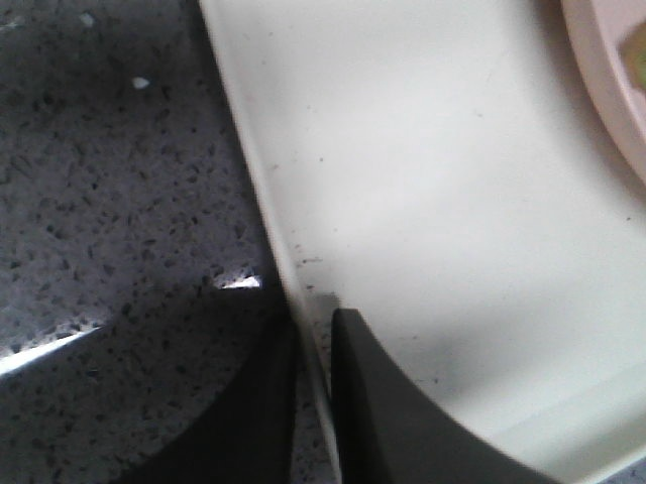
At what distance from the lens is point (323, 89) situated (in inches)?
4.84

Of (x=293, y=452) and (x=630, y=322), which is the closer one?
(x=293, y=452)

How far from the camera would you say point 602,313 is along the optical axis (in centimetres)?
14.8

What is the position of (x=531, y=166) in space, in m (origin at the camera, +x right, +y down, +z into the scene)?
(0.062, -0.015, 0.140)

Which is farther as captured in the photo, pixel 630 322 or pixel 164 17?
pixel 630 322

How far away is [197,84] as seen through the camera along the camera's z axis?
0.376 ft

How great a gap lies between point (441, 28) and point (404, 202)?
0.152 feet

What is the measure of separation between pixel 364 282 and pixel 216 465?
0.242 feet

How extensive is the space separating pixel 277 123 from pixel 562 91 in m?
0.083

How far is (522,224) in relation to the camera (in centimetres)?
14.0

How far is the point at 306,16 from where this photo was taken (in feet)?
0.398

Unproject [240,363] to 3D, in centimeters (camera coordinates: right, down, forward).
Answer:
(-1.7, 3.5, 12.1)

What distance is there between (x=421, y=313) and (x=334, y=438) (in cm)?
3.9

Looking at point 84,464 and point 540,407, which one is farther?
point 540,407

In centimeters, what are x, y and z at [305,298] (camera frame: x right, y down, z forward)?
(-0.1, 2.0, 12.4)

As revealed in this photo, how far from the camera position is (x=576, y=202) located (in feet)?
0.472

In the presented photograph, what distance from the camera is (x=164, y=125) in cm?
11.3

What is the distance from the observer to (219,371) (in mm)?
120

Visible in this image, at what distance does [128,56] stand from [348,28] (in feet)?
0.173

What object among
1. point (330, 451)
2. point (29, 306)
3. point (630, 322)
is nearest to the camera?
point (29, 306)

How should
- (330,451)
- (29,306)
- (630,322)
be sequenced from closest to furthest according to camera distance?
(29,306) < (330,451) < (630,322)

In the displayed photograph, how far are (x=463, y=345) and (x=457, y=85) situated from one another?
70 millimetres

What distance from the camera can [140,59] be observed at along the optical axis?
0.363ft
